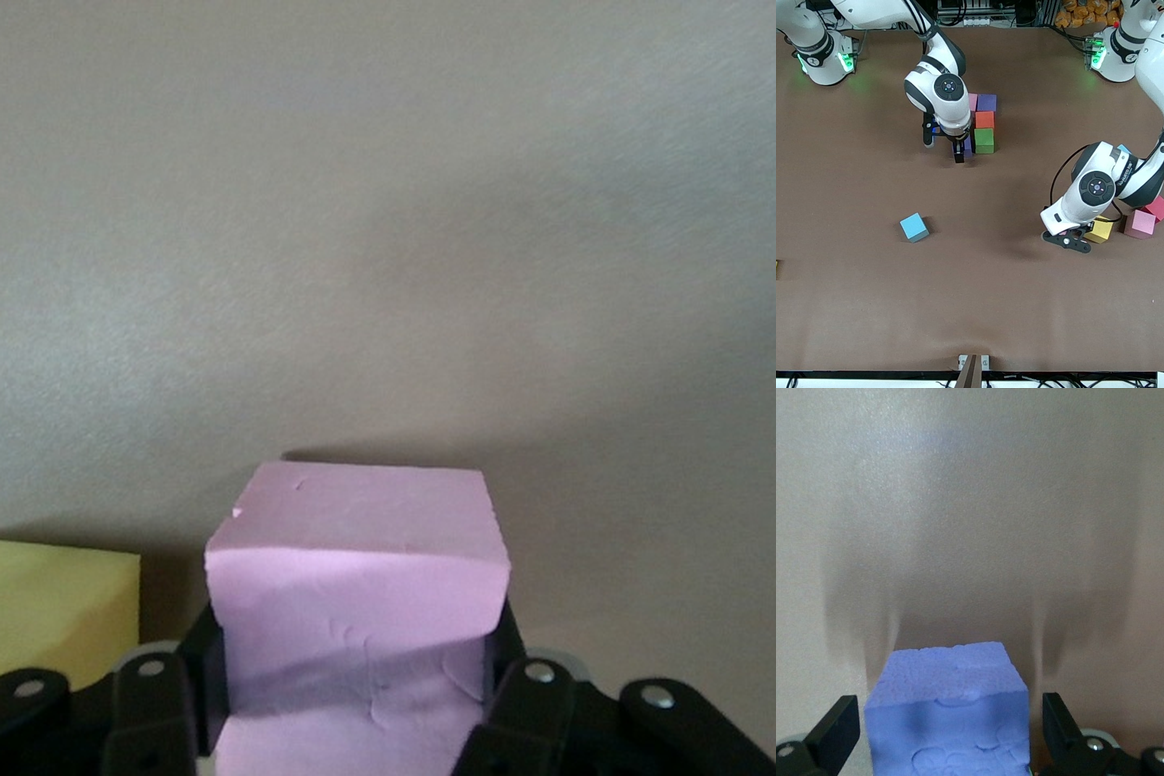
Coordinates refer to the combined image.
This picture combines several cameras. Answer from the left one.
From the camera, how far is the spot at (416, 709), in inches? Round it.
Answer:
5 inches
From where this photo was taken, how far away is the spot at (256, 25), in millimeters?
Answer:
172 millimeters
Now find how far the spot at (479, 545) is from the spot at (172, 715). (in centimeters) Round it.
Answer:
7 centimeters
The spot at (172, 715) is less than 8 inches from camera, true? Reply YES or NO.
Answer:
YES
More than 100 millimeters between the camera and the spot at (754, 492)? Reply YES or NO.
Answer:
YES
